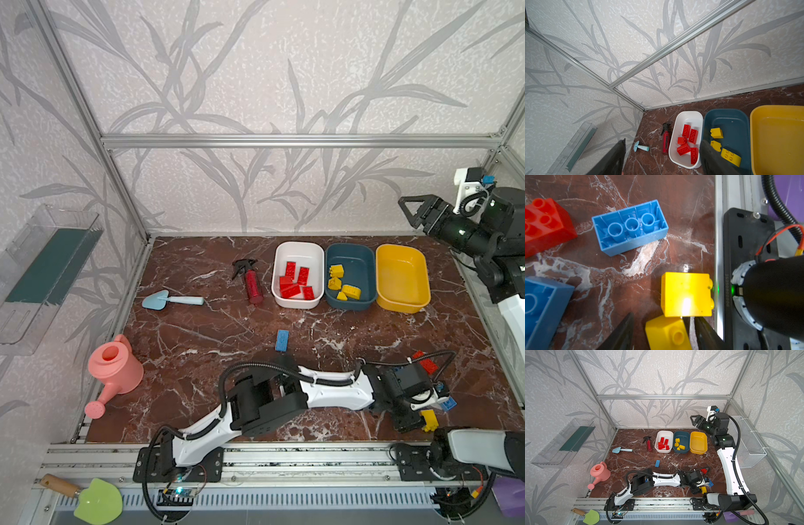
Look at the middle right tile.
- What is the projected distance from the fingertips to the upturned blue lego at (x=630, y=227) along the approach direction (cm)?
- Estimated 4.4 cm.
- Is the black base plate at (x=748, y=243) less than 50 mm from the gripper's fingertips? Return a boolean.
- false
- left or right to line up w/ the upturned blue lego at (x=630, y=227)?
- From what I can see, left.
